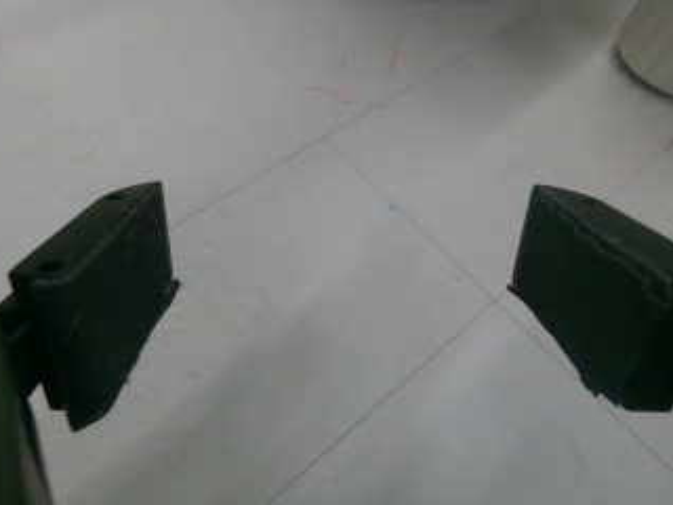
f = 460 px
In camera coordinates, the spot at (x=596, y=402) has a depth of 15 cm.
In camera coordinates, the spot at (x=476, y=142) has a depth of 20 cm.
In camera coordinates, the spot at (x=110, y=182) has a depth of 17 cm.
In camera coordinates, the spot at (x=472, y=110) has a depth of 20 cm.
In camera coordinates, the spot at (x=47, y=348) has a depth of 7 cm.
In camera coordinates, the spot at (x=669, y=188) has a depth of 19 cm.
